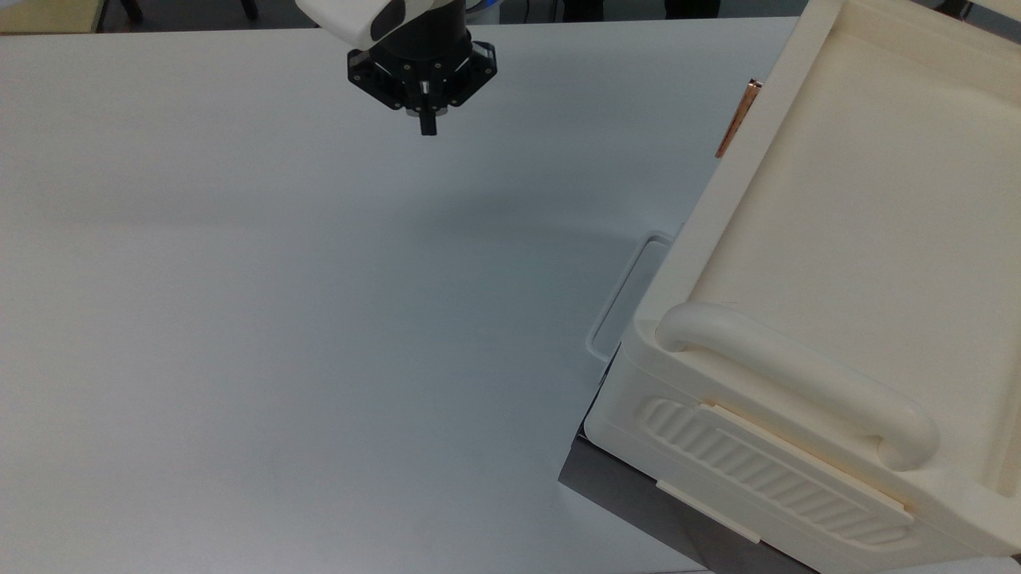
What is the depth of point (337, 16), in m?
0.464
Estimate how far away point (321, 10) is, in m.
0.469
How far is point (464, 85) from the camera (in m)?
0.619
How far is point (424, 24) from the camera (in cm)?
52.3
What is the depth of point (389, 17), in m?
0.481
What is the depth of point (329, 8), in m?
0.466
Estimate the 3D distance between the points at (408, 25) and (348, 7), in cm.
6.8
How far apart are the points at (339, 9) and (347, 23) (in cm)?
1.1
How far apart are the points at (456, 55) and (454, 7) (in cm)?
6.2
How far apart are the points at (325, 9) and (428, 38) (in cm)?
9.1
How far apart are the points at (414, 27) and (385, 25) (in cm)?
4.5
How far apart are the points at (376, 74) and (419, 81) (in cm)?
3.6
